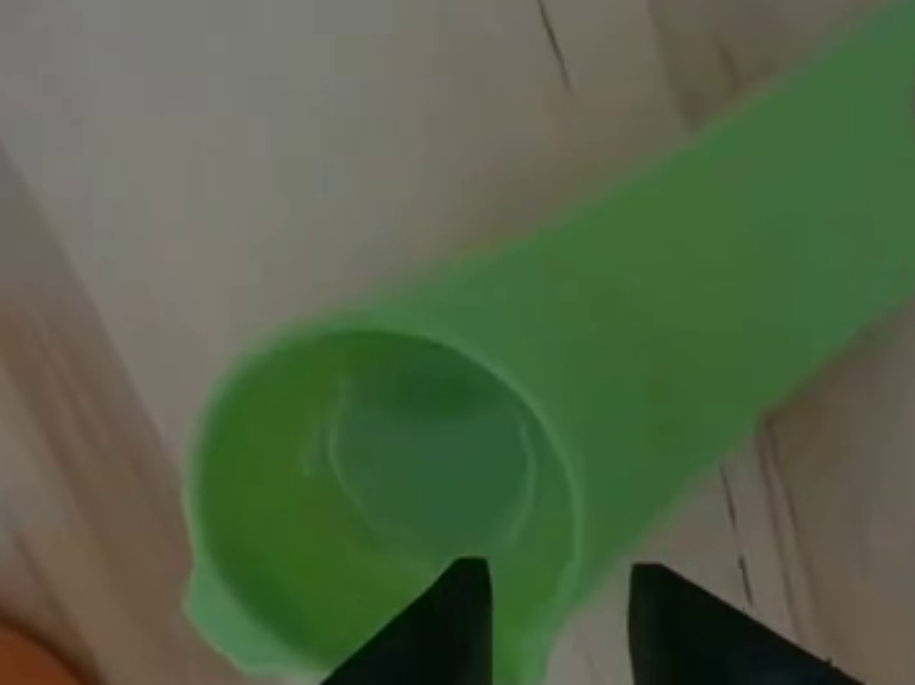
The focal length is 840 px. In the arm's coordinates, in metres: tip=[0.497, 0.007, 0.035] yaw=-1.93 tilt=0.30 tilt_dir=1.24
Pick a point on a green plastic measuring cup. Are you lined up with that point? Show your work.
Green plastic measuring cup: at (491, 415)
Going straight down, the gripper lands at: (580, 604)
Gap right in the image ≈ -0.021 m
Gap up in the image ≈ 0.016 m
Image right, in the arm's axes = (cos(yaw), sin(yaw)) = (cos(-1.93), sin(-1.93)) = (-0.352, -0.936)
Image up, in the arm's axes = (-sin(yaw), cos(yaw)) = (0.936, -0.352)
Move = gap right × image right + gap up × image up = -0.021 × (-0.352, -0.936) + 0.016 × (0.936, -0.352) = (0.022, 0.014) m
Target = tip + move = (0.497, 0.007) + (0.022, 0.014) = (0.519, 0.021) m
Distance to move = √(0.022² + 0.014²) = 0.026 m
Lined up (within 0.02 m)? 0.026 ≥ 0.02, so no
